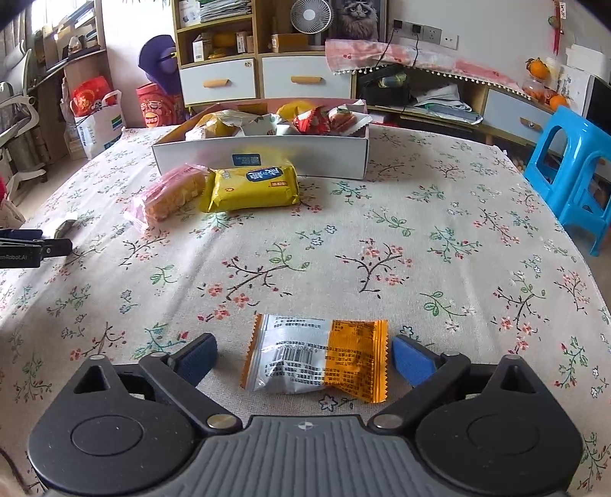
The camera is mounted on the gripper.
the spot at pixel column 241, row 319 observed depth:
16.5 centimeters.
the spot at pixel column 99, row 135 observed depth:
119.6 centimeters.
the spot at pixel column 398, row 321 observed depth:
16.5 centimeters.
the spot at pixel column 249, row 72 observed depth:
93.8 centimeters.
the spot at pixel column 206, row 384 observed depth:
13.4 centimeters.
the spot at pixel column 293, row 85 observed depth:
96.0 centimeters.
